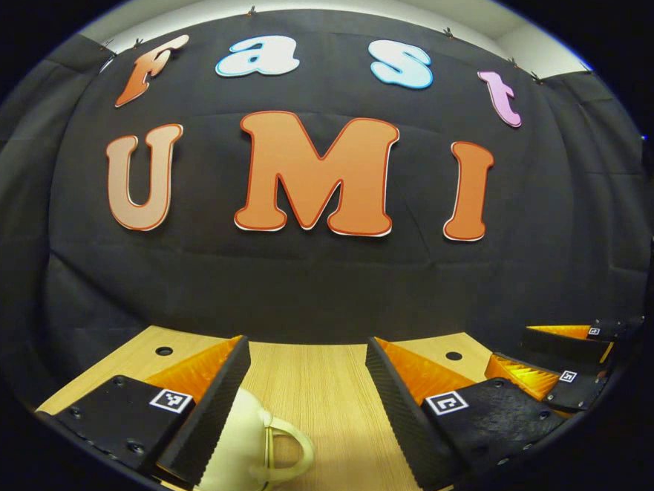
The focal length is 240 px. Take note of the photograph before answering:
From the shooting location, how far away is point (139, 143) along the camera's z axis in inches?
17.57

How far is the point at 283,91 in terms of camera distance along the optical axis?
452mm

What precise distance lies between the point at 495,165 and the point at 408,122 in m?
0.296

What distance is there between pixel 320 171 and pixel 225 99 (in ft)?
1.086

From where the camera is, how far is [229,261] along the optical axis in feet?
1.837

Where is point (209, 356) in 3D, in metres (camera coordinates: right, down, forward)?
(-0.064, 0.070, 0.107)

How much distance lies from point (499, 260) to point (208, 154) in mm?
879

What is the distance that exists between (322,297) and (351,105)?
546 mm

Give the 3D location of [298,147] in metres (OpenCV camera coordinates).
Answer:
(-0.060, -0.251, 0.491)

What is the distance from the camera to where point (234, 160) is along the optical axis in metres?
0.492

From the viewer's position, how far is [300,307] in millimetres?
600

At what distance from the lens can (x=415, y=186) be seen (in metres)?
0.530

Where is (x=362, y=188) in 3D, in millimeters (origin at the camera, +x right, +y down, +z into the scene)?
(82, -147, 523)

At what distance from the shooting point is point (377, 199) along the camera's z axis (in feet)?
1.740

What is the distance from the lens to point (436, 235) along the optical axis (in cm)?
55.9

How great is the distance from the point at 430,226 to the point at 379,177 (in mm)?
189

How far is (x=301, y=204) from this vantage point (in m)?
0.520

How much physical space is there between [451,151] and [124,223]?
36.50 inches
